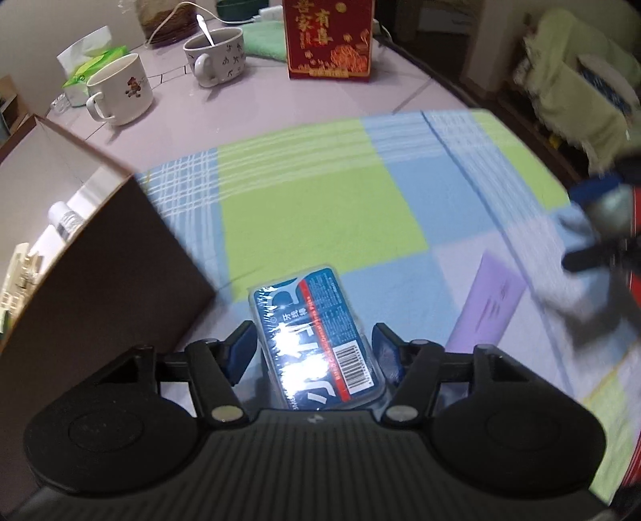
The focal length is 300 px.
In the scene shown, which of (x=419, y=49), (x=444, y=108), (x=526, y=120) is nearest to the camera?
(x=444, y=108)

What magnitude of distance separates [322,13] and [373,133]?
163 mm

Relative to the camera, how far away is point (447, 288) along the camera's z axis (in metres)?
0.20

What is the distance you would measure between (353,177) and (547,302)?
19.9 centimetres

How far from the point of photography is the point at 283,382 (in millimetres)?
135

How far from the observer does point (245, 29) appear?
0.40 metres

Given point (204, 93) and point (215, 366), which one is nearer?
point (215, 366)

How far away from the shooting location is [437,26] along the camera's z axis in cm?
223.3

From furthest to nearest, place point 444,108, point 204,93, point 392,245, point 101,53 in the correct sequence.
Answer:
point 101,53
point 204,93
point 444,108
point 392,245

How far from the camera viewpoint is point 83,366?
0.11 meters

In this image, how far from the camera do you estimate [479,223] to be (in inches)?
8.83

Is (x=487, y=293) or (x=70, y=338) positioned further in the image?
(x=487, y=293)

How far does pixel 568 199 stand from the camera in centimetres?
24.1

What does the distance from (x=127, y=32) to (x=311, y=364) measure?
38.50 inches

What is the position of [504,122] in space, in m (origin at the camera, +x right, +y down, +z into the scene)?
(1.207, -0.848, 1.487)

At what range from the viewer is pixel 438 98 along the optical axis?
32.7cm

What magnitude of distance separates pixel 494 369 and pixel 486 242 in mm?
169

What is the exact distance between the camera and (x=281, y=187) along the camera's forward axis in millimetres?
246

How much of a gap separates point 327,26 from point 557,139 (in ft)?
6.07

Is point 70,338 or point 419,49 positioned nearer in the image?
point 70,338

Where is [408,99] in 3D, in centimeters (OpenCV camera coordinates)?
(11.7, -19.5, 32.3)

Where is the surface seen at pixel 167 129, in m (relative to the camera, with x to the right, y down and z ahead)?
(-0.181, -0.155, 0.311)

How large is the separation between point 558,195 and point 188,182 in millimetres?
387
